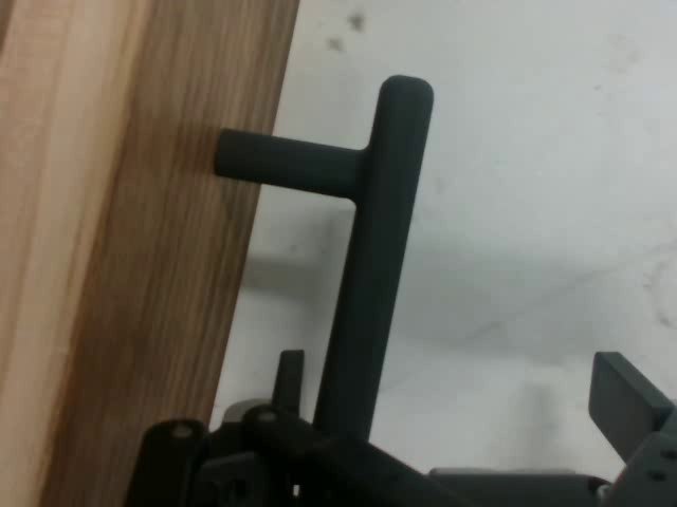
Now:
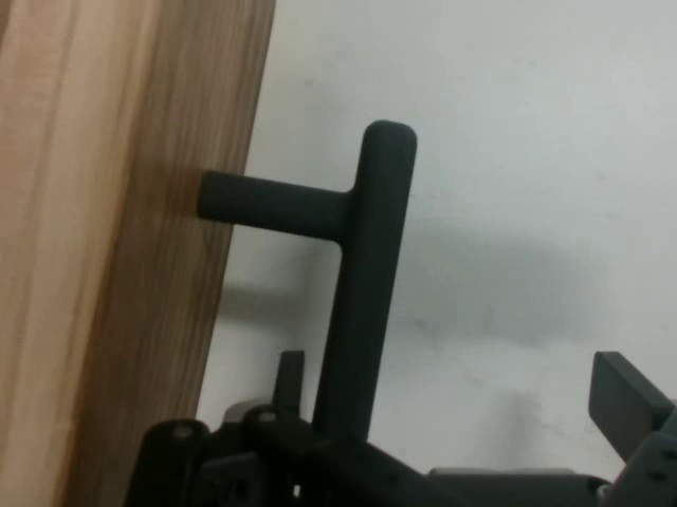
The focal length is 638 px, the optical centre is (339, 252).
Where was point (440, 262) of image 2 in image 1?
out of view
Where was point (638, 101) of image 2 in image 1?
out of view
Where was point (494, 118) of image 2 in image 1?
out of view
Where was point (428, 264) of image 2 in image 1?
out of view
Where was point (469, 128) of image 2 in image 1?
out of view
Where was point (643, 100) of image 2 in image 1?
out of view
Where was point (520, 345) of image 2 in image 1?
out of view
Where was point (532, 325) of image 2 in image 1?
out of view
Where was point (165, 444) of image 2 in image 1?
on the gripper
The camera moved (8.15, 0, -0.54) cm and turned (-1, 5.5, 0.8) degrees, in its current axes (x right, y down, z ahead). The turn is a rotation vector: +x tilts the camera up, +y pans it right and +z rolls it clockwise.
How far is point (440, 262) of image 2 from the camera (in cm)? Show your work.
Match in image 1: out of view, so can't triangulate
Depth by eye ≈ 24.5 cm
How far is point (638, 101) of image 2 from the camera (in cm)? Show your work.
Match in image 1: out of view, so can't triangulate
Depth by eye ≈ 24.9 cm
